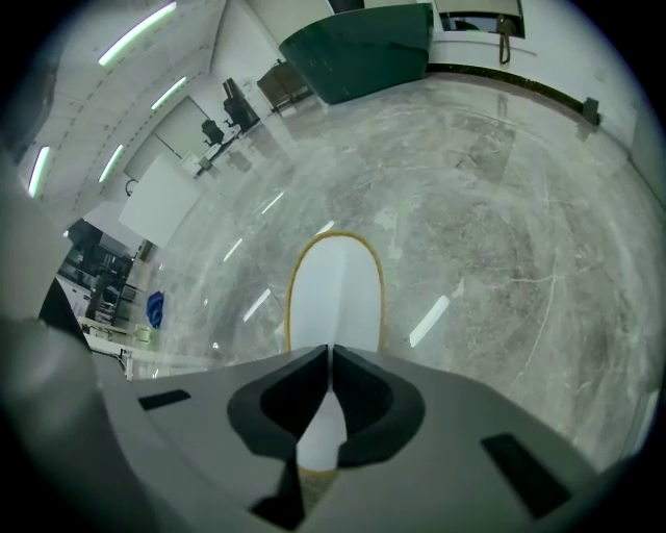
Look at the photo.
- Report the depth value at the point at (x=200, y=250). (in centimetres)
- 51.6 centimetres
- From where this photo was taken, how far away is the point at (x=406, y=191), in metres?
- 0.240 metres
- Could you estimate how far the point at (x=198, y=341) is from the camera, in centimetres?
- 30.5 centimetres
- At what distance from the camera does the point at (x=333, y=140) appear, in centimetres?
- 44.2 centimetres
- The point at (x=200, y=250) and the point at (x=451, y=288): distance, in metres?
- 0.765 metres
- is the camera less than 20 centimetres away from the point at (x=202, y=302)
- No
